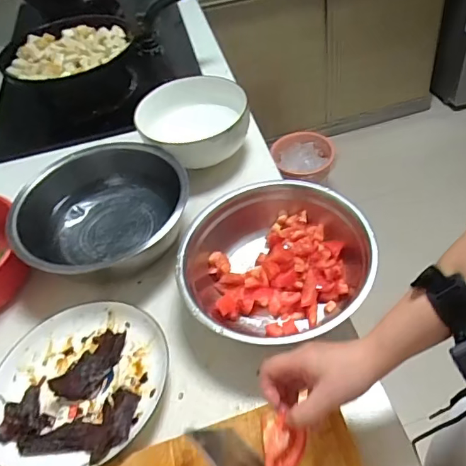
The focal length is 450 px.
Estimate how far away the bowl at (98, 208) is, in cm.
67.1
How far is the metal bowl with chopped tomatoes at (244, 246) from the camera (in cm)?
60.2
